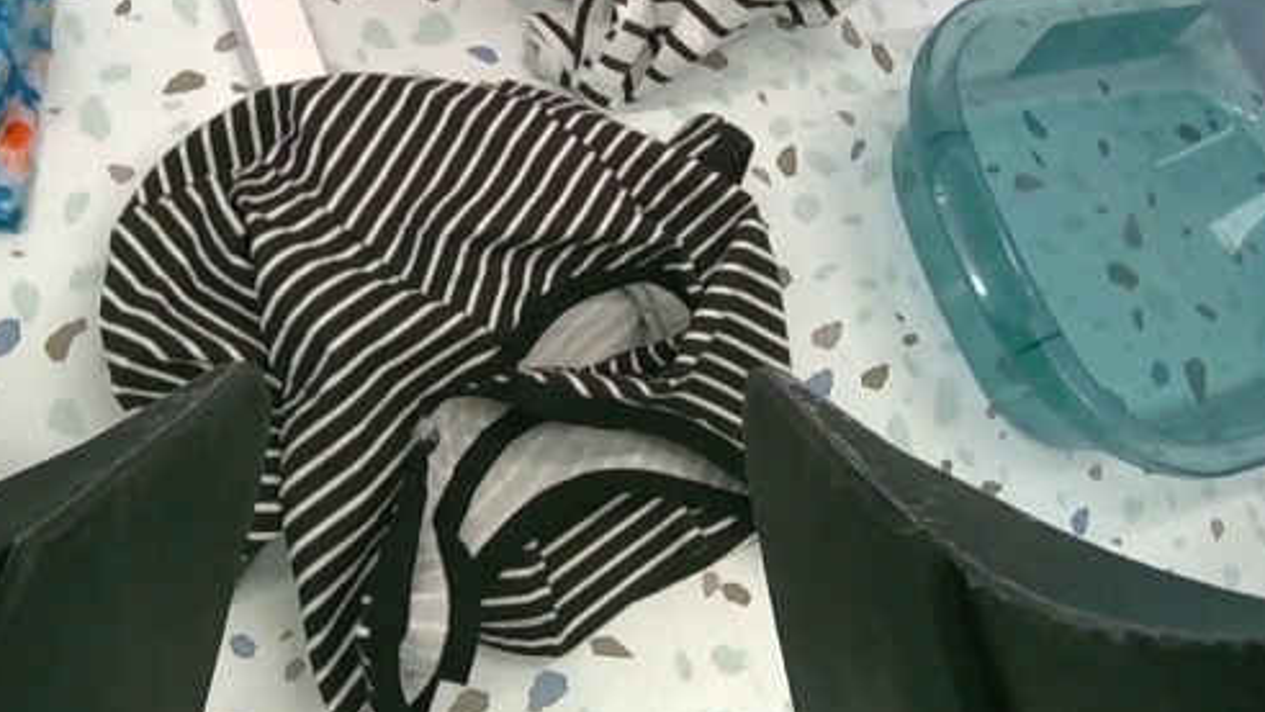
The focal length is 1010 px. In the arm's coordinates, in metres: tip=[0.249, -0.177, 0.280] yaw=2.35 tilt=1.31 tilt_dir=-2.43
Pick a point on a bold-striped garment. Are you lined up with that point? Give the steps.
Bold-striped garment: pixel (505, 302)
Going straight down, the gripper lands at: (358, 569)
Error right in the picture ≈ 0.045 m
Error up in the picture ≈ 0.096 m
Picture right, in the arm's axes = (cos(yaw), sin(yaw)) = (cos(2.35), sin(2.35)) = (-0.703, 0.711)
Picture up, in the arm's axes = (-sin(yaw), cos(yaw)) = (-0.711, -0.703)
Move = error right × picture right + error up × picture up = 0.045 × (-0.703, 0.711) + 0.096 × (-0.711, -0.703) = (-0.100, -0.035) m
New position = tip + move = (0.249, -0.177) + (-0.100, -0.035) = (0.149, -0.212) m
Distance to move = √((-0.100)² + (-0.035)²) = 0.106 m
Lined up (within 0.02 m)? 0.106 ≥ 0.02, so no
